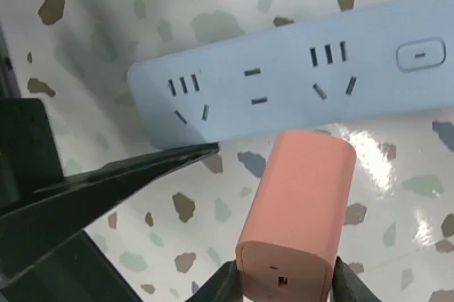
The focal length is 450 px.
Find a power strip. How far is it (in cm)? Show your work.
Location: (450, 46)
Edge pixels: (322, 18), (346, 120)
Size in the image = √((346 − 322)² + (120 − 18)²) = 105 px
True size ≈ 4.2 cm
Distance from the camera = focal length × true size / size in the image = 450 × 4.2 / 105 = 18.0 cm
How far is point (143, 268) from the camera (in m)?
0.30
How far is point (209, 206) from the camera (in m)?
0.27
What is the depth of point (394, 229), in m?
0.24
